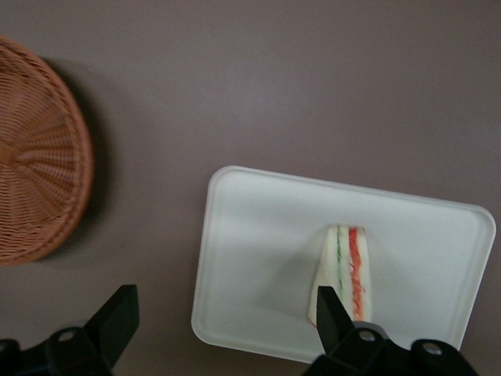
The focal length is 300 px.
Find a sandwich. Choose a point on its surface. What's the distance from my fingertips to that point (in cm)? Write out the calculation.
Where the fingertips would meet: pixel (230, 289), depth ≈ 16.3 cm
Sandwich: pixel (346, 270), depth ≈ 39.8 cm
Forward = object depth − fingertip depth = 39.8 − 16.3 = 23.5 cm
Right of the fingertips ≈ 13.5 cm
Down from the fingertips ≈ 5.1 cm
Total distance = √(forward² + right² + down²) = √(23.5² + 13.5² + 5.1²) = 27.6 cm
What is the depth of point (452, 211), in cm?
39.9
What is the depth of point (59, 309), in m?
0.46
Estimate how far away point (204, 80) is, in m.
0.40
